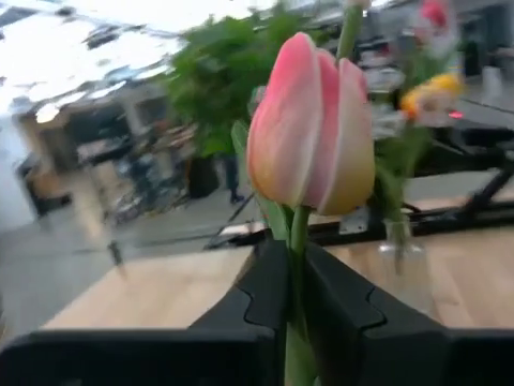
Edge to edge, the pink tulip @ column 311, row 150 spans 3.4 centimeters.
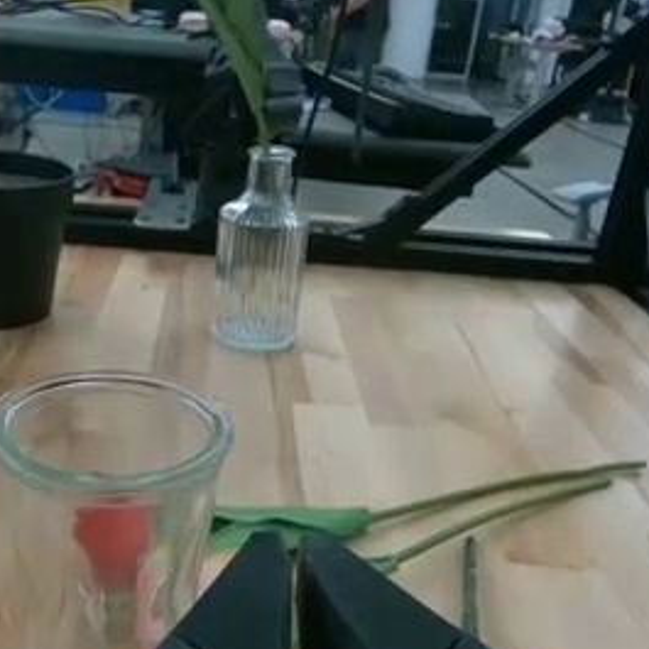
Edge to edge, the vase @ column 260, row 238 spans 5.5 centimeters.
